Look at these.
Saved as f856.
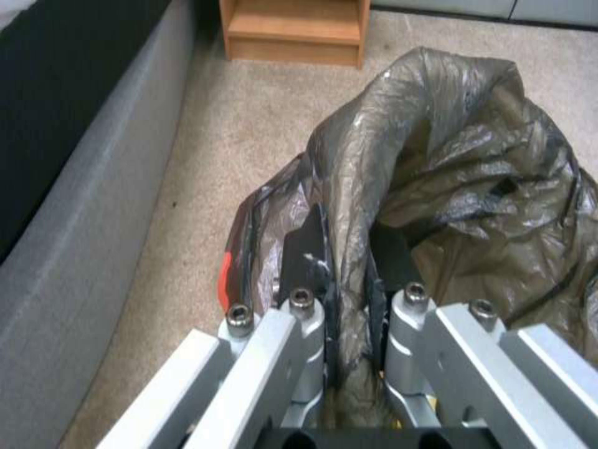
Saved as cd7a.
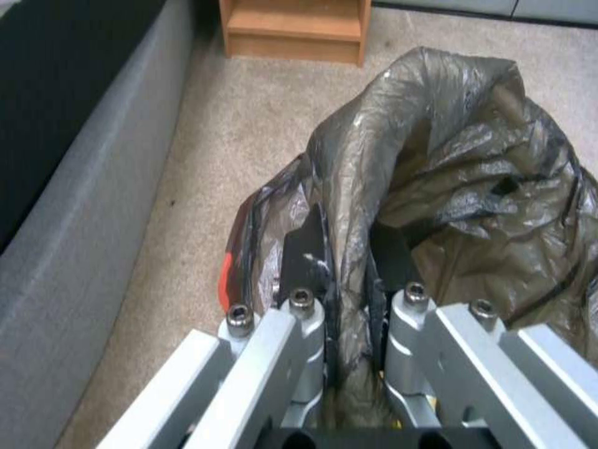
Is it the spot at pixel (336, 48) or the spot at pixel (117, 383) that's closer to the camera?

the spot at pixel (117, 383)

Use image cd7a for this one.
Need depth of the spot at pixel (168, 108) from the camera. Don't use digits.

six hundred sixty-four millimetres

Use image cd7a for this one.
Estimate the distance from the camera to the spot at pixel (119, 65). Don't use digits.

four hundred seventy-nine millimetres

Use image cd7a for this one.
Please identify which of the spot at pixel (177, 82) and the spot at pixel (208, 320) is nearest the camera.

the spot at pixel (208, 320)

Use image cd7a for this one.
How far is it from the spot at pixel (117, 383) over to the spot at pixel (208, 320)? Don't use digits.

one hundred forty-three millimetres

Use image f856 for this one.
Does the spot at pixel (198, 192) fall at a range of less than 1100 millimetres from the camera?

yes

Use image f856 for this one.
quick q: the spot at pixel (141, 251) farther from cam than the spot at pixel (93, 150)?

yes

